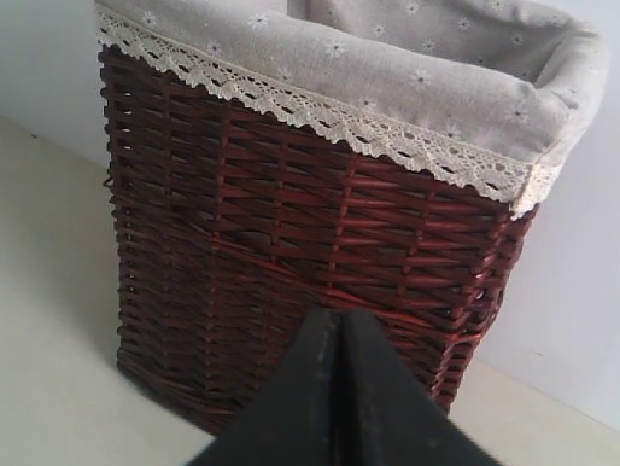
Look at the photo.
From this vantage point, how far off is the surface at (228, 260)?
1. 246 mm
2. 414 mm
2. 414 mm
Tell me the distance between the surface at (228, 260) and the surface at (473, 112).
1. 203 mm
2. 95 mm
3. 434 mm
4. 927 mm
1. 203 mm
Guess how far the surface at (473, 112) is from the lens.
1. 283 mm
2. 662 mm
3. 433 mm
1. 283 mm
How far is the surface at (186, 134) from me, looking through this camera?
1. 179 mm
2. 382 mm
2. 382 mm
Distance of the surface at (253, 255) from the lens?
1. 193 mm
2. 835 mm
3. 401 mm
3. 401 mm
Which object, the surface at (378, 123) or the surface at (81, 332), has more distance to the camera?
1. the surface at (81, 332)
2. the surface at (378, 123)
1. the surface at (81, 332)
